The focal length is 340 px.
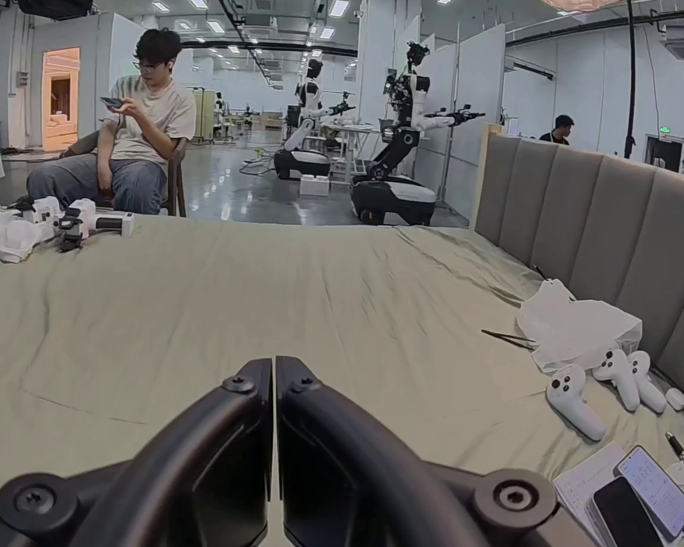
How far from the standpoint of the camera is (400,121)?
8.495ft

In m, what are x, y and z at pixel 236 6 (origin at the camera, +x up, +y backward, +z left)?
(6.138, -5.856, 2.248)

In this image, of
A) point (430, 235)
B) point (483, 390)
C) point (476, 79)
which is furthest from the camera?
point (476, 79)

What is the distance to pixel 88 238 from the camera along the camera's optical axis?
732mm

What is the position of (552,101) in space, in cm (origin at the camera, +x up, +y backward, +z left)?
(364.8, -632.4, -513.8)

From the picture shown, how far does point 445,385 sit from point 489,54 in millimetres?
2924

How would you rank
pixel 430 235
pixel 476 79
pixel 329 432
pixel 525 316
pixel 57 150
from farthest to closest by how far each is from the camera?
pixel 57 150 > pixel 476 79 > pixel 430 235 > pixel 525 316 > pixel 329 432

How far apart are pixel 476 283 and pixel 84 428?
31.68 inches

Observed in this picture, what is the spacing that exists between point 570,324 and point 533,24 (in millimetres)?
8513

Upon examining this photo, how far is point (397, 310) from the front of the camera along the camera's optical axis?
0.661m

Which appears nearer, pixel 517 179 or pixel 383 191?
pixel 517 179

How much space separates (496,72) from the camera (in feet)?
7.408

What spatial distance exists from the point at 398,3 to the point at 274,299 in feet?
20.856

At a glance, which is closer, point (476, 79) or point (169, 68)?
point (169, 68)

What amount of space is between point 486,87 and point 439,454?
9.720 feet

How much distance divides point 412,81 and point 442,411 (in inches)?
98.19

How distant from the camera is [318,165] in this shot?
3888 millimetres

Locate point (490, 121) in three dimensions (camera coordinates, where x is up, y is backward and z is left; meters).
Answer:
(1.196, -2.492, -1.291)

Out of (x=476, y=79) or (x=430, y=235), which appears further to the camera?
(x=476, y=79)

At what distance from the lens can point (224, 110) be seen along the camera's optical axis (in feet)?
20.806

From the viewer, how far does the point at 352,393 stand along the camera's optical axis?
45.0 cm

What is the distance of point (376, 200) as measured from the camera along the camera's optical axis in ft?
8.646

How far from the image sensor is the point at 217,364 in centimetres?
45.2
